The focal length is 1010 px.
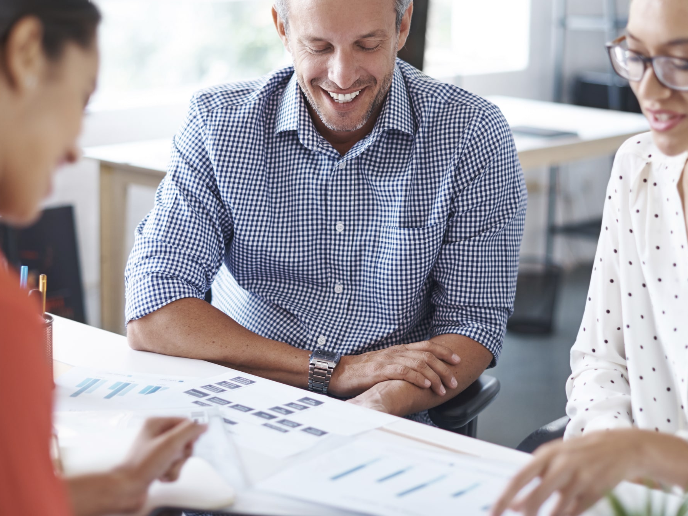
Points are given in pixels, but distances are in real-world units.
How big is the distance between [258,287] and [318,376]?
0.89 feet

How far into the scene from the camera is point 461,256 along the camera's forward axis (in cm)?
180

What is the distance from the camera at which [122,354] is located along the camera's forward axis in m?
1.61

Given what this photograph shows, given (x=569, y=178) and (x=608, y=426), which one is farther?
(x=569, y=178)

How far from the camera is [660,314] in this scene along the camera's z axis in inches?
56.2

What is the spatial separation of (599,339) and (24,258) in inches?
88.9

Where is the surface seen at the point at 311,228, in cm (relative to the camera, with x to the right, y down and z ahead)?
(-6, -5, 183)

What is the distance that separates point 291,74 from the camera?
1924 mm

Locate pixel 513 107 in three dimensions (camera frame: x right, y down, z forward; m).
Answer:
(0.69, -0.61, 4.08)

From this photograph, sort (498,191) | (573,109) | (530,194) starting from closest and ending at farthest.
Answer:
(498,191) → (573,109) → (530,194)

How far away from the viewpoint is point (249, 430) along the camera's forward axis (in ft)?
4.17

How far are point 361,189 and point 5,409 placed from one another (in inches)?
48.8

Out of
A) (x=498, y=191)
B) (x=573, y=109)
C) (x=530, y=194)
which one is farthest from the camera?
(x=530, y=194)

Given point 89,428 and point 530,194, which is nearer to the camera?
point 89,428

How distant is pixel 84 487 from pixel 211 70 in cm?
334

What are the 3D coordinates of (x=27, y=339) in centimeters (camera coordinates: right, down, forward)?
(-20, 5, 66)

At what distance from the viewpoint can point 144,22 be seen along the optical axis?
3.90 metres

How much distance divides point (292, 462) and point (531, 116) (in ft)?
9.47

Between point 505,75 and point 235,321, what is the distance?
352 cm

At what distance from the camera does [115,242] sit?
9.41ft

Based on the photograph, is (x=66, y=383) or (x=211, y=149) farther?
(x=211, y=149)

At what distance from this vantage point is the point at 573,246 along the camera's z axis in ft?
17.6

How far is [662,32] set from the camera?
1.25 m
